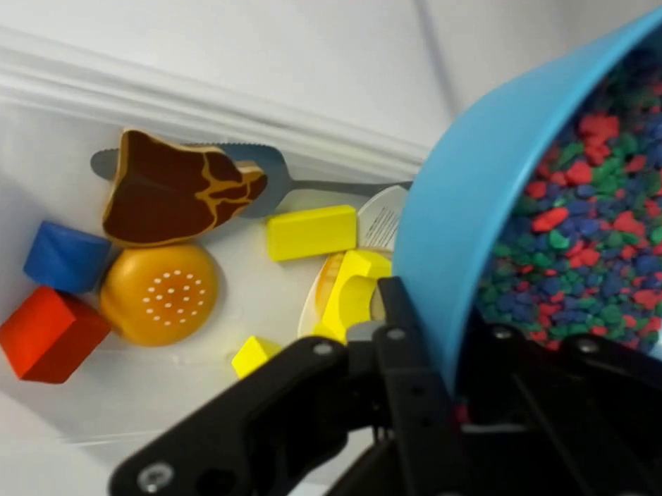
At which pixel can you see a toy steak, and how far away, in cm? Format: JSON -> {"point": [178, 194], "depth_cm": 28.6}
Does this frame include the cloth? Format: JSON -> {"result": false}
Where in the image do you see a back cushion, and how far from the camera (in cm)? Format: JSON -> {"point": null, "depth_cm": null}
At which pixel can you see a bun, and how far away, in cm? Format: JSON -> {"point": [156, 296], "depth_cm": 30.0}
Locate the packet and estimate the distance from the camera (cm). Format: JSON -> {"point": null, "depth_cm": null}
